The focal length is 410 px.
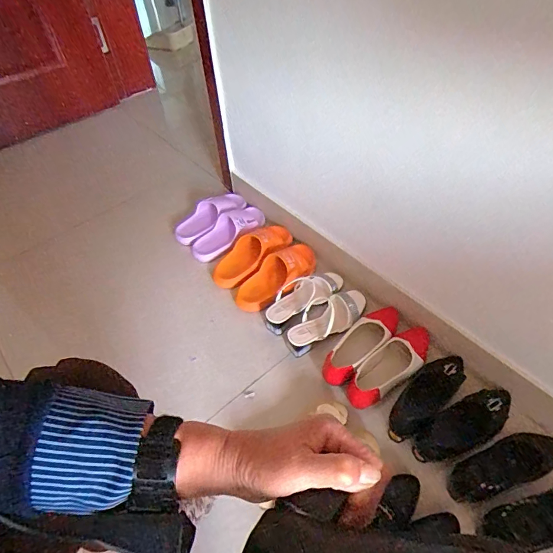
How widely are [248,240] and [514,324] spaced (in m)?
0.708

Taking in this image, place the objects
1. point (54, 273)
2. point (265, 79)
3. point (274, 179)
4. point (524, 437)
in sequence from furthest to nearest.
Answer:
point (54, 273) → point (274, 179) → point (265, 79) → point (524, 437)

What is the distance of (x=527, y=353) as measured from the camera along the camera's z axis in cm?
100.3

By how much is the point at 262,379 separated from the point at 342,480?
0.667m

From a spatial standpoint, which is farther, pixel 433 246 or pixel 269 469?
pixel 433 246

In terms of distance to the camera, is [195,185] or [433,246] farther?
[195,185]

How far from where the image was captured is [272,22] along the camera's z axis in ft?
2.809

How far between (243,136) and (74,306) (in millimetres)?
809

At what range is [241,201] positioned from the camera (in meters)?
1.233

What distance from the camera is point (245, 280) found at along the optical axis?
106.2cm

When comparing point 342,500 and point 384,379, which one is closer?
point 342,500

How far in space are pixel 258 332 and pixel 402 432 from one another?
382 millimetres

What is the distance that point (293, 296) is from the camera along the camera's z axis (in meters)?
1.016

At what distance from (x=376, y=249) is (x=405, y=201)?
0.151 m

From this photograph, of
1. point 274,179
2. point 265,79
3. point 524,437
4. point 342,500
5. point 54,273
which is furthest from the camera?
point 54,273

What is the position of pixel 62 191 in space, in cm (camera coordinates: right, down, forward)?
(-68.2, -27.2, 129.4)

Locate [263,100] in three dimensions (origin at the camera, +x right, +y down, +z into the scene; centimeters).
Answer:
(-3.3, -45.5, 104.8)

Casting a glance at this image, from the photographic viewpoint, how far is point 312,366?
2.998 feet

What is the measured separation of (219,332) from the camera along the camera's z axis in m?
0.997

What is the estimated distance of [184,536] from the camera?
0.296 metres

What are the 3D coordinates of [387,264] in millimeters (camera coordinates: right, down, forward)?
(302, -31, 1107)

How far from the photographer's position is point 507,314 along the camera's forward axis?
39.49 inches

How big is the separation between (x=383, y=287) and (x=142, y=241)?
739mm
